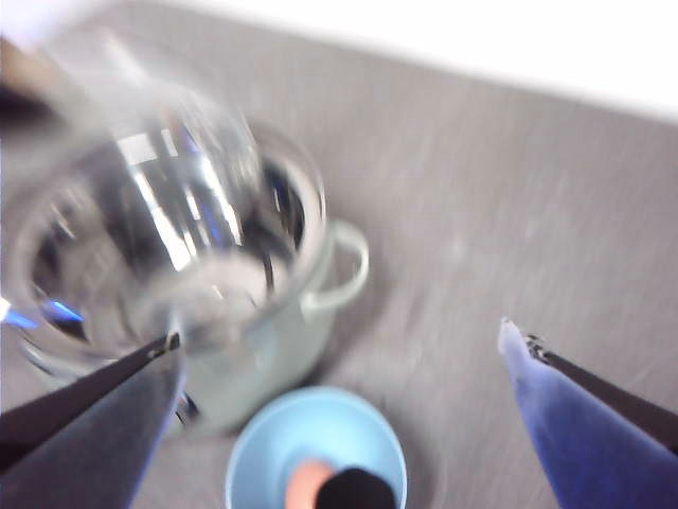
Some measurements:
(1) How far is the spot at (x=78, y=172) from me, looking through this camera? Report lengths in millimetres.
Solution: approx. 396 millimetres
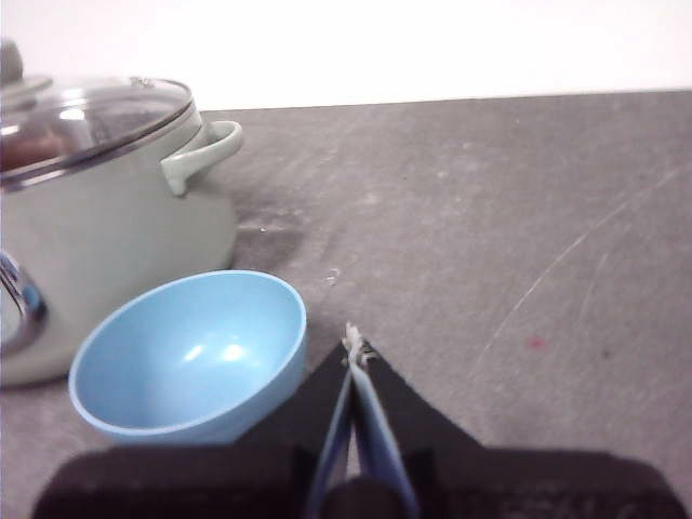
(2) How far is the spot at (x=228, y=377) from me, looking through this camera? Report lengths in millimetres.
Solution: approx. 294 millimetres
